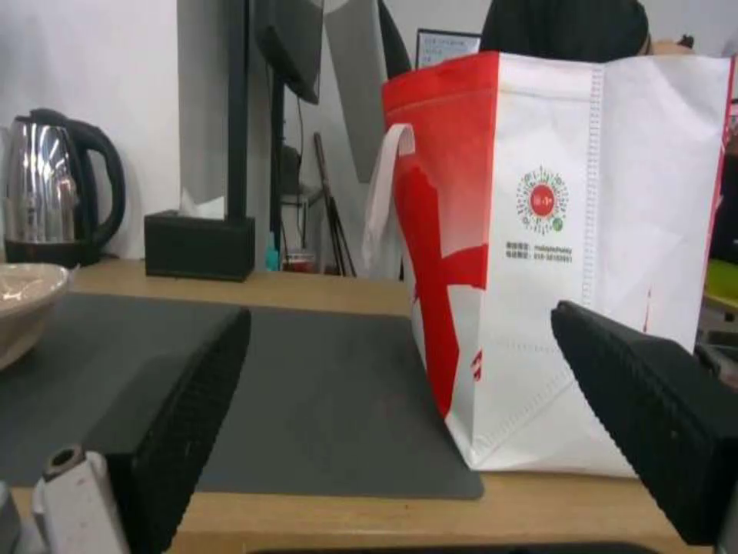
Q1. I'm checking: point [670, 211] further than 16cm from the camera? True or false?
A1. true

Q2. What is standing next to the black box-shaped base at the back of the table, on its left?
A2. A shiny metal electric kettle with a black handle is standing to its left.

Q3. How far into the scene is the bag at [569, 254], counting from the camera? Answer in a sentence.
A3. I'd estimate 32.7cm.

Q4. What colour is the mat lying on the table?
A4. The mat is dark grey.

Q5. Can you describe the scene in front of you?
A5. You are facing a light wooden table with a dark mat on it, and a large red and white bag stands on the right. A bowl is partly visible at the left edge, with a metal kettle behind it. Your two black gripper fingers are visible at the lower left and right, and there is an indoor room with pale walls in the background.

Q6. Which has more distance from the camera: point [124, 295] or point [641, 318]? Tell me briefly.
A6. Point [124, 295], I'd say.

